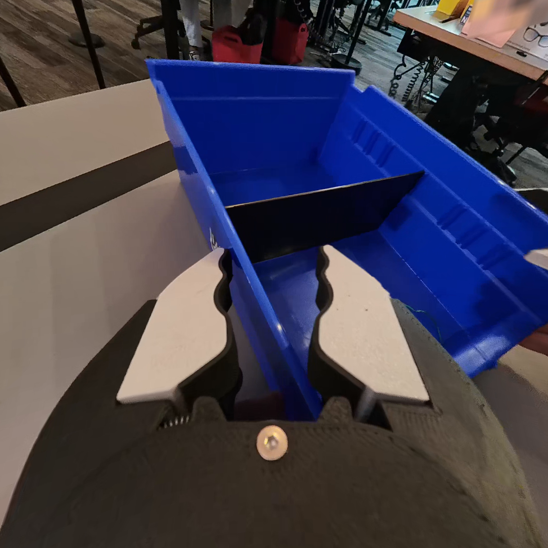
depth at the blue bin at 411,229 (centimeters) = 24.8
depth at the spot at 373,94 (centimeters) = 24.9
depth at the spot at 443,210 (centimeters) = 22.0
depth at the spot at 72,451 (centimeters) = 5.2
depth at the spot at 186,262 (centimeters) = 21.8
